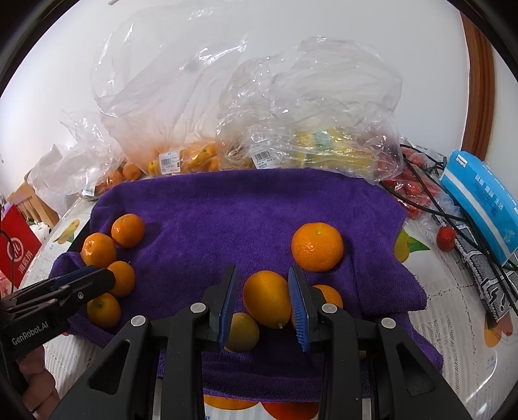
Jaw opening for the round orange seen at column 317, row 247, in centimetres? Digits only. 4
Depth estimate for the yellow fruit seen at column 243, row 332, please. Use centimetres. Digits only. 10
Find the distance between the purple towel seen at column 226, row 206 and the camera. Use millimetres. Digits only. 229
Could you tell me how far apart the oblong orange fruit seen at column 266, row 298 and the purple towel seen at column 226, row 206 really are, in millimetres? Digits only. 141
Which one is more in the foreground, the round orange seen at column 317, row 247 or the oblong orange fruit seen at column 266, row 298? oblong orange fruit
